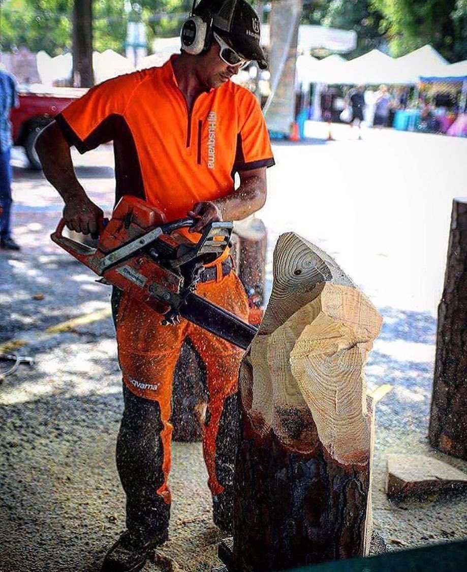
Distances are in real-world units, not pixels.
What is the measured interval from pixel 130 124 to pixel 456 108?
17.7 meters

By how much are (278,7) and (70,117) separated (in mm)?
5635

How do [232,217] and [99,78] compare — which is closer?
[232,217]

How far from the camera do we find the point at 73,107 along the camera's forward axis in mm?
2328

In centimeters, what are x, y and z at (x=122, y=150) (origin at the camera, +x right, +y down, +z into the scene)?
(-39, -48, 238)

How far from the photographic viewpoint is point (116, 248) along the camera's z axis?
2287mm

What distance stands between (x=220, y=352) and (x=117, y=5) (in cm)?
3773

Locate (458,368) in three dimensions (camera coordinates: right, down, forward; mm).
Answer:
(1126, 410, 3346)

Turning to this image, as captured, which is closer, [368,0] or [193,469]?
[193,469]

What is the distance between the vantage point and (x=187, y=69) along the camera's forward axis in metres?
2.35

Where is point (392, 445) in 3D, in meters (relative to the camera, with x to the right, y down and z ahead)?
(0.84, 0.84, 3.54)

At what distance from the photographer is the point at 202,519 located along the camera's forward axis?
283cm

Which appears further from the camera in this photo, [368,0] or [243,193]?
[368,0]

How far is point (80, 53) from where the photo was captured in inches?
444

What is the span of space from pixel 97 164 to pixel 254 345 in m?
12.2

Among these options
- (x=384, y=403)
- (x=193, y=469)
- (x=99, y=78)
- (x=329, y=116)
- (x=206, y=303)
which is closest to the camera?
(x=206, y=303)

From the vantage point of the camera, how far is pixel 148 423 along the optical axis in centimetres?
237

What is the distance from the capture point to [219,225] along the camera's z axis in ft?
7.11

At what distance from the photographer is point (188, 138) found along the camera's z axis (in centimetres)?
234

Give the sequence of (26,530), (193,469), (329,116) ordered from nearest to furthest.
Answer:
(26,530), (193,469), (329,116)

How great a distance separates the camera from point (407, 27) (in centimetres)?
2030

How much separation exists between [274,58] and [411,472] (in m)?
5.66

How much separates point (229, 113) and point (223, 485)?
4.56ft
